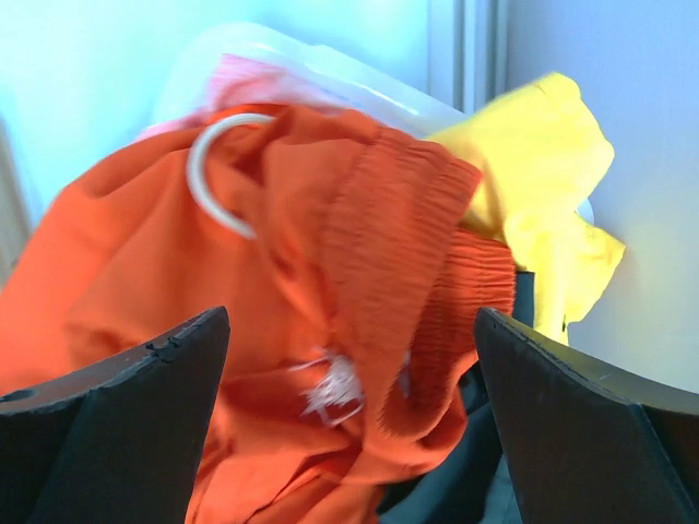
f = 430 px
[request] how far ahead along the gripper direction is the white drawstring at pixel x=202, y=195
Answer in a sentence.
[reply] In the pointing direction, the distance still to close between the jaws and the white drawstring at pixel x=202, y=195 is 60 millimetres.
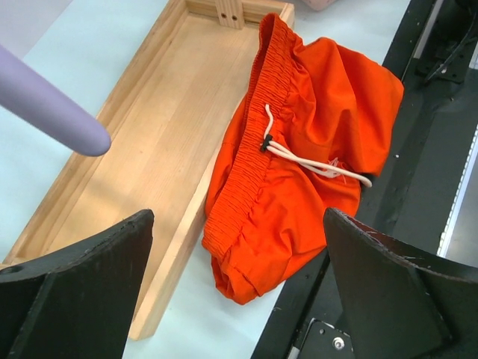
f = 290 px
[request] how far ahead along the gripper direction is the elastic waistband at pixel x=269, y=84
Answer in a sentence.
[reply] In the pointing direction, the distance still to close between the jaws and the elastic waistband at pixel x=269, y=84 is 274 millimetres.
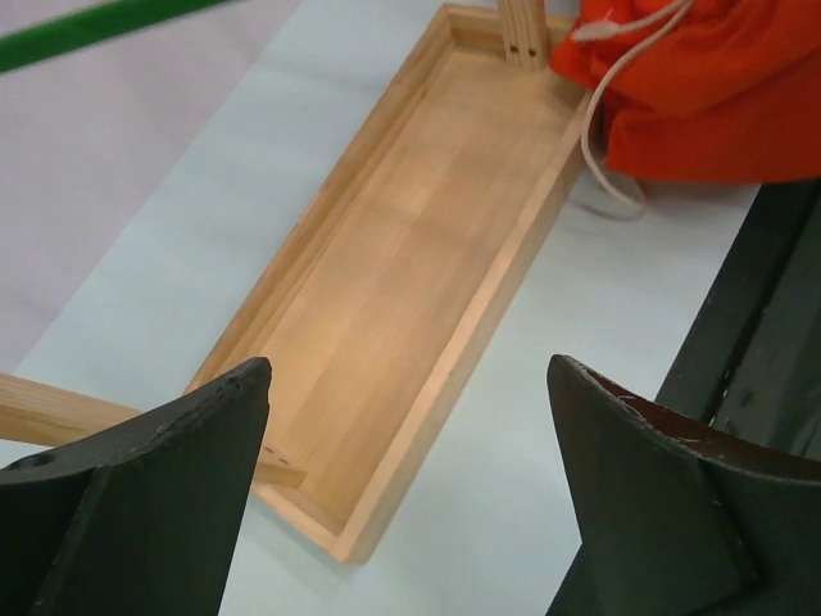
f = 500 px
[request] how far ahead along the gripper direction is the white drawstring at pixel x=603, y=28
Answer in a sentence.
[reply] In the pointing direction, the distance still to close between the jaws and the white drawstring at pixel x=603, y=28 is 376 millimetres.
